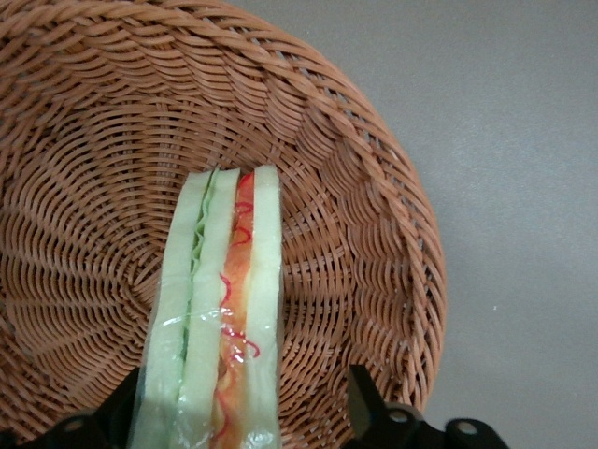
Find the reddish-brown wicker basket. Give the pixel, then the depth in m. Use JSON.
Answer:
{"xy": [374, 214], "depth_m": 0.170}

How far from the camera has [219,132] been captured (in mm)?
187

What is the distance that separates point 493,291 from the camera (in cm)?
22.0

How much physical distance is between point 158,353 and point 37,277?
130mm

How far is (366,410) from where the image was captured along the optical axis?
116mm

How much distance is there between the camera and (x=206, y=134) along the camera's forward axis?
187 millimetres

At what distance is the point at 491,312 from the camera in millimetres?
223

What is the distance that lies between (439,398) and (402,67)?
0.206 metres

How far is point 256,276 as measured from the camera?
14.5cm

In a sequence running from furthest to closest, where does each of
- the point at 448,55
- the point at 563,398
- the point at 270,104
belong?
the point at 563,398, the point at 448,55, the point at 270,104

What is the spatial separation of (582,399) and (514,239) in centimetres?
12.0

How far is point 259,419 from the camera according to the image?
12.4 centimetres

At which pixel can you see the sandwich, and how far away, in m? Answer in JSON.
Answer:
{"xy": [223, 309], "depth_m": 0.139}

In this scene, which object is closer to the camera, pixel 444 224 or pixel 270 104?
pixel 270 104

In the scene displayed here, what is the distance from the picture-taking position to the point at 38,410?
222 mm

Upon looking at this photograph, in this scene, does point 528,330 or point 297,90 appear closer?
point 297,90

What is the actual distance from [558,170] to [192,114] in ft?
0.668

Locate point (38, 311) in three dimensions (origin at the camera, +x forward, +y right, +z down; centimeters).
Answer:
(21.7, -15.8, 5.0)

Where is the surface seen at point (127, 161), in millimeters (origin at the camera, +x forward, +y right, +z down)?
(195, -94, -36)
